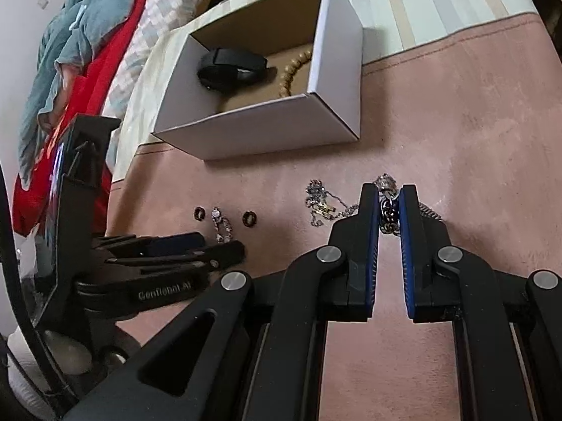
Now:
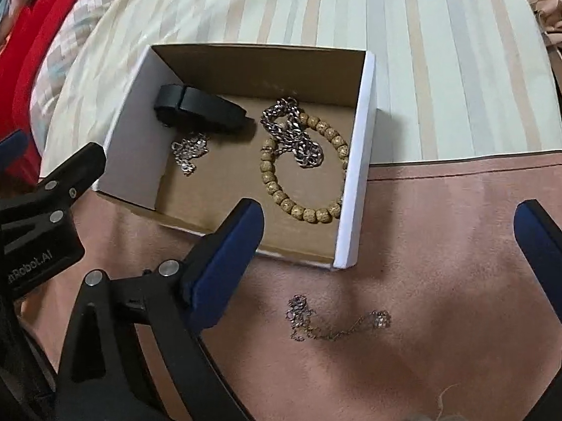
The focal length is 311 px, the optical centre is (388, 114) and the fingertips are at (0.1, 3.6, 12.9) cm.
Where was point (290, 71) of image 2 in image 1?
[286, 15]
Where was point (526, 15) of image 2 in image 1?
out of view
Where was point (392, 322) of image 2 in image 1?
[397, 185]
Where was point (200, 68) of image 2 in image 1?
[225, 39]
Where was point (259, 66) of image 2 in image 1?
[264, 20]
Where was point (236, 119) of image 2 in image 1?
[259, 64]
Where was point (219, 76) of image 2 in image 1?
[242, 41]
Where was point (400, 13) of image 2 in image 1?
out of view
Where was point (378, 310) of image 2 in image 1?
[381, 174]
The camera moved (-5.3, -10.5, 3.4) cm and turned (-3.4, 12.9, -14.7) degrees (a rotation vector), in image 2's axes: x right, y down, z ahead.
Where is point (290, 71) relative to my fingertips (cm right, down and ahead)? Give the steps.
In image 1: (286, 15)
Lens distortion: too large to triangulate
Depth ≈ 19.8 cm
Right of the camera ≈ -6.5 cm
Down from the camera ≈ -2.9 cm
Offset = (right, down, depth) - fingertips = (-6.5, -2.9, 19.8) - (0.1, 3.6, 12.9) = (-6.6, -6.5, 6.9) cm
Between the fingers? no
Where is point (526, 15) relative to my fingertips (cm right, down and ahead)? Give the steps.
In image 1: out of view, so can't triangulate
Depth ≈ 26.8 cm
Right of the camera ≈ 13.4 cm
Down from the camera ≈ -9.6 cm
Offset = (right, down, depth) - fingertips = (13.4, -9.6, 26.8) - (0.1, 3.6, 12.9) = (13.3, -13.2, 13.9) cm
Between the fingers? no
